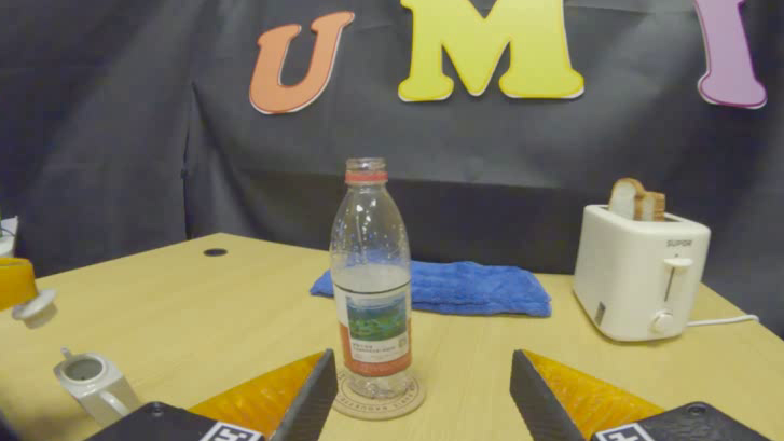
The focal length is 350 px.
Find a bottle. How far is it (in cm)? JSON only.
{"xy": [372, 279], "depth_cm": 23.8}
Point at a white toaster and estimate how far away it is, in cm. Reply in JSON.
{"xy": [641, 258], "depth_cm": 31.1}
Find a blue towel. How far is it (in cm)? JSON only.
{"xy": [458, 287], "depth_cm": 50.0}
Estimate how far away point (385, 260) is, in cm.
24.2
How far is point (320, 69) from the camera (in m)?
0.74
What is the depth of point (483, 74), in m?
0.58
